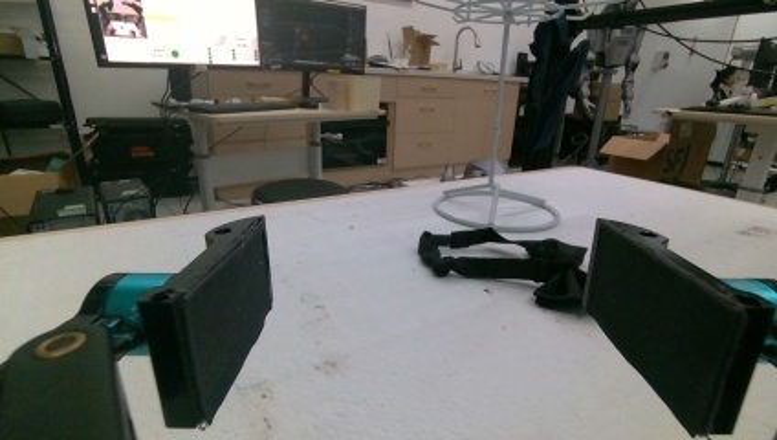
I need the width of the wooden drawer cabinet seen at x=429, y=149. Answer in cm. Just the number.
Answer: 24
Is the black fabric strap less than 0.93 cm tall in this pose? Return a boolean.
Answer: False
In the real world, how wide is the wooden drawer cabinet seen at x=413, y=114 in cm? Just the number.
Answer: 22
